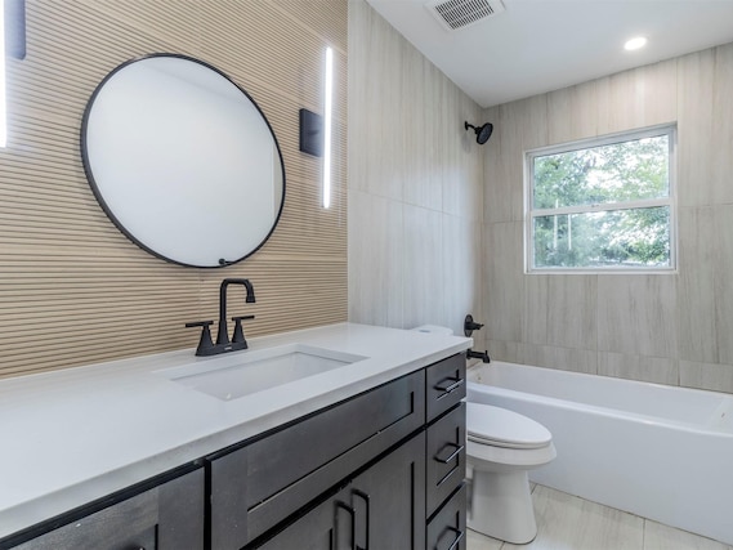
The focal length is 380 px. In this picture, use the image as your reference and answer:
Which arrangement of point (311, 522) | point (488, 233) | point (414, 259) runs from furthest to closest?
point (488, 233)
point (414, 259)
point (311, 522)

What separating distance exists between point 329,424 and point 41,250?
2.56 feet

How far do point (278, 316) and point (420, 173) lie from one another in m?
1.32

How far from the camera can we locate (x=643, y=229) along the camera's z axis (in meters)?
2.51

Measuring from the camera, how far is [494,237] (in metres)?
3.04

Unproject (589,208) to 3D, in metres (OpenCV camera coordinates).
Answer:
(1.60, -0.48, 2.68)

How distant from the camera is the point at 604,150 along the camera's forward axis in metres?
2.66

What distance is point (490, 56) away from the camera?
2.34 meters

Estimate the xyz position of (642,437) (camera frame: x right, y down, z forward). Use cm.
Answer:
(135, 80, 183)

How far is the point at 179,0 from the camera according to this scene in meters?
1.15

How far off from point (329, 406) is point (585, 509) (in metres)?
1.82

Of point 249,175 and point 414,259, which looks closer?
point 249,175

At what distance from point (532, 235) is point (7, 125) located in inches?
117

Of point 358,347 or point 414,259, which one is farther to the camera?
point 414,259

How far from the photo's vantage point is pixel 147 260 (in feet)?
3.55

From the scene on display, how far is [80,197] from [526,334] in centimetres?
284

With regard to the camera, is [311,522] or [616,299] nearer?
[311,522]

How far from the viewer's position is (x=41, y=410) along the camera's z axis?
2.23ft

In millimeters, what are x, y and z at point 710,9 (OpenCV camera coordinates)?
(1749, -1349, 1894)

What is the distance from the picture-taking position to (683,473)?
68.1 inches

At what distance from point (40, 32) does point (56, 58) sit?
5cm

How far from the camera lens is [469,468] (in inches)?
77.3

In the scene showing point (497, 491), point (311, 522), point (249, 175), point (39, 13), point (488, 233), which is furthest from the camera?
point (488, 233)
